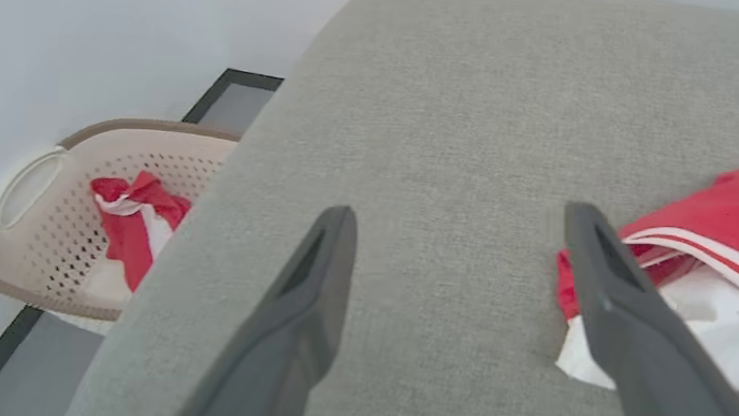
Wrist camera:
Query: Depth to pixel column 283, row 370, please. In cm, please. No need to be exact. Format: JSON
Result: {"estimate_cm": 7}
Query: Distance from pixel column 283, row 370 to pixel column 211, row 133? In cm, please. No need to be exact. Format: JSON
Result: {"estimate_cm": 68}
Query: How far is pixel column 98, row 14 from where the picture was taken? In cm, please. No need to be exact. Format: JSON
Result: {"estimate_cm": 67}
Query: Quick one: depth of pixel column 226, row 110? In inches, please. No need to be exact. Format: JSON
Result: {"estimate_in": 37}
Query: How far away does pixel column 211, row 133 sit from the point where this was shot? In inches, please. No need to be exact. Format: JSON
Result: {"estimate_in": 28}
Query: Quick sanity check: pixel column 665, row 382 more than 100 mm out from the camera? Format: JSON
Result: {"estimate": false}
